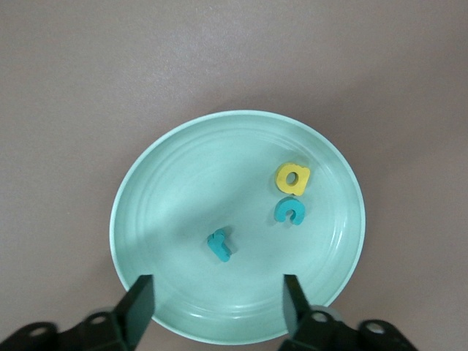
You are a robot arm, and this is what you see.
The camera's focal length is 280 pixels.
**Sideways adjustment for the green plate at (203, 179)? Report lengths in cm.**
1.6 to the left

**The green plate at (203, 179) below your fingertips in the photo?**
no

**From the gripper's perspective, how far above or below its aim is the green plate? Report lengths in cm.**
5.6 up

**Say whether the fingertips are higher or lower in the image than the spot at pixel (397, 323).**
higher

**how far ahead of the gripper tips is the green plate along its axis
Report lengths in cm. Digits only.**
6.8

